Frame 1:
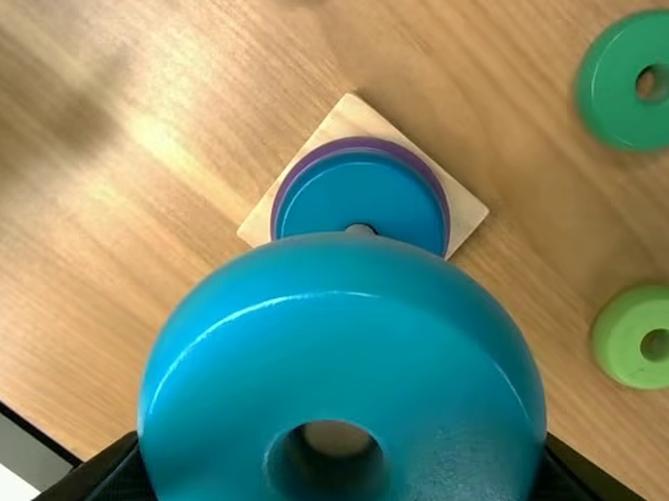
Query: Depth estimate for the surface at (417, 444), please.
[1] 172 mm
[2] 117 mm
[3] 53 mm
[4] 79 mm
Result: 4
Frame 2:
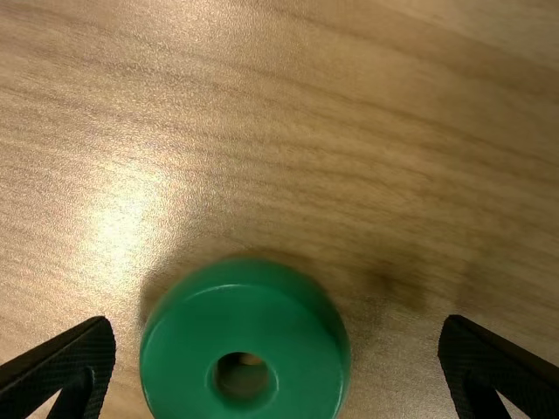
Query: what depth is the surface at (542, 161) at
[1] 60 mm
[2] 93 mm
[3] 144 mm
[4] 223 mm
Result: 2
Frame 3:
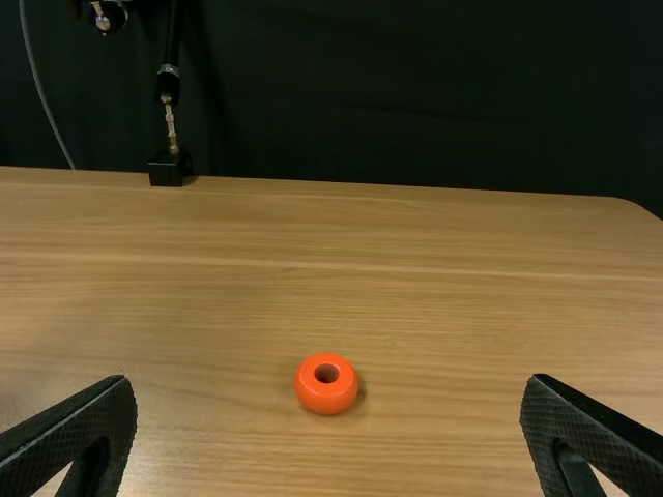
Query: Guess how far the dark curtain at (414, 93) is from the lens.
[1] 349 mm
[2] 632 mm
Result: 2
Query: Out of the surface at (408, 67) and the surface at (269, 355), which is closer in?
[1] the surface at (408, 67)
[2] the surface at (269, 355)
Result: 2
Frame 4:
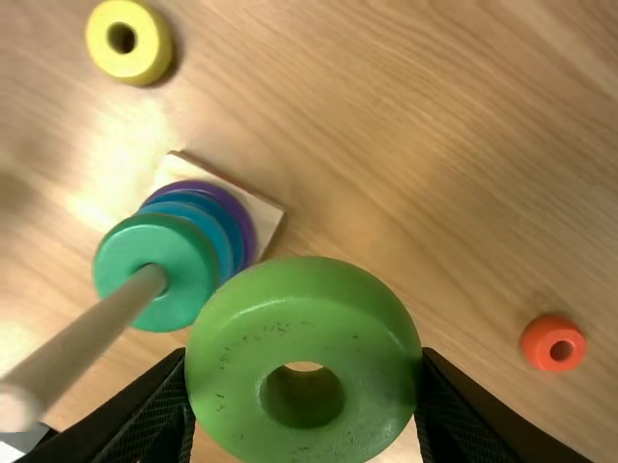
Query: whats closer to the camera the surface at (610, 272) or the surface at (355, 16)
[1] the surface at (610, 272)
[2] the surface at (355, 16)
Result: 2
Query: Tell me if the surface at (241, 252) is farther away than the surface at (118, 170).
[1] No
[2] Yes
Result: 1
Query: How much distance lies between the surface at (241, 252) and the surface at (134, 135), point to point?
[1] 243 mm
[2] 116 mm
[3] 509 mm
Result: 2
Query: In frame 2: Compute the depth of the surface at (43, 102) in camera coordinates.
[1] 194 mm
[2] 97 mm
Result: 2
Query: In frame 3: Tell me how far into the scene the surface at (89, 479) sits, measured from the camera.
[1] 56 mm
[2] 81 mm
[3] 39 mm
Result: 2
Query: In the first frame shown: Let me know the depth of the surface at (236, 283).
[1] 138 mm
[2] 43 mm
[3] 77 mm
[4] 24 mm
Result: 3
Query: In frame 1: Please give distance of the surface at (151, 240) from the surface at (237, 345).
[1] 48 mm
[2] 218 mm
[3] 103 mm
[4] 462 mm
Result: 2
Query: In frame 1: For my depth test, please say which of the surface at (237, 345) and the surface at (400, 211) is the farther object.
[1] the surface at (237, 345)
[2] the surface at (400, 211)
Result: 2
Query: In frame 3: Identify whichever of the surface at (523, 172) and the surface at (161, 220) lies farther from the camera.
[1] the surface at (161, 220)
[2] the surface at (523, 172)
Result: 2
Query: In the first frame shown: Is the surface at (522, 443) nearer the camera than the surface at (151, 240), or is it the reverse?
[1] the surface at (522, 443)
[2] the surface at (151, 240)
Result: 1
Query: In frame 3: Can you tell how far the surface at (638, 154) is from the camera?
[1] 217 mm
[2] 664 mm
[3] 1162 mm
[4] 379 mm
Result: 2
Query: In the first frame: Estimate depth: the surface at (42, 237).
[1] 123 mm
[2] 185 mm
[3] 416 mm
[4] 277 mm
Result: 4
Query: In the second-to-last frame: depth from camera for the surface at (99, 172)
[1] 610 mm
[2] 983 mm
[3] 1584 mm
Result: 1
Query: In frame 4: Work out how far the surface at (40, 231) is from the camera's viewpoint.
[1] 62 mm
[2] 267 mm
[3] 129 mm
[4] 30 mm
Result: 2
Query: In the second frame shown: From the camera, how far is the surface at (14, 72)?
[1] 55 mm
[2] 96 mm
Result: 2
